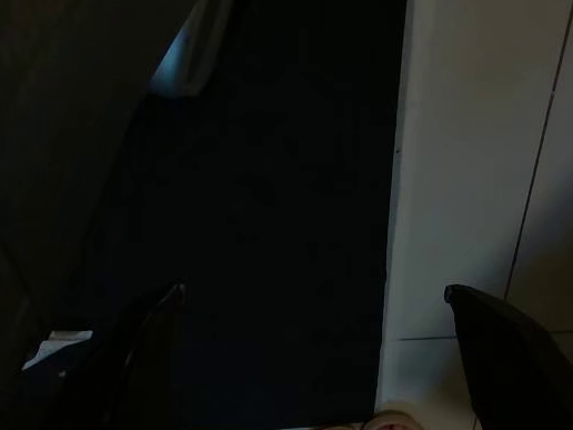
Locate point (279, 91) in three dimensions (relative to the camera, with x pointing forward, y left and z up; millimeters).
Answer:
(412, 7, 112)

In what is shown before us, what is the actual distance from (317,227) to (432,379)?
0.249 m

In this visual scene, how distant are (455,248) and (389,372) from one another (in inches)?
6.58

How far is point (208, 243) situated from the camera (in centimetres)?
45.6

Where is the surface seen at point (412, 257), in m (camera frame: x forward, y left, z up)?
(0.495, -0.136, -0.046)

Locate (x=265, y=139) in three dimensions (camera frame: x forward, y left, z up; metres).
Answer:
(0.424, 0.020, 0.071)

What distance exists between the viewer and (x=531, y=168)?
48.4cm

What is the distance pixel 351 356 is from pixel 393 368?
0.184 ft

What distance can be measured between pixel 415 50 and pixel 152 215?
0.294m

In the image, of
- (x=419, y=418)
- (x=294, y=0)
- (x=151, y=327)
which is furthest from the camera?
(x=419, y=418)

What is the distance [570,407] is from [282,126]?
1.221ft

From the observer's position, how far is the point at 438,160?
0.465m

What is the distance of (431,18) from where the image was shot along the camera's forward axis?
419 mm

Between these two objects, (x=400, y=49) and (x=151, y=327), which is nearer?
(x=151, y=327)

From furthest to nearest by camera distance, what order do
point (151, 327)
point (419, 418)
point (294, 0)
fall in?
point (419, 418)
point (294, 0)
point (151, 327)

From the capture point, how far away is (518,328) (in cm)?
8.6

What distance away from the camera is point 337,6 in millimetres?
400

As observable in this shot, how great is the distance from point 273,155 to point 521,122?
25.5cm

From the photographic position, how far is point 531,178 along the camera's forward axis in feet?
1.597

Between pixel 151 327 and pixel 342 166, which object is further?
pixel 342 166

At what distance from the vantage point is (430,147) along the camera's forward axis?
0.459 meters

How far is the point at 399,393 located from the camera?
550mm
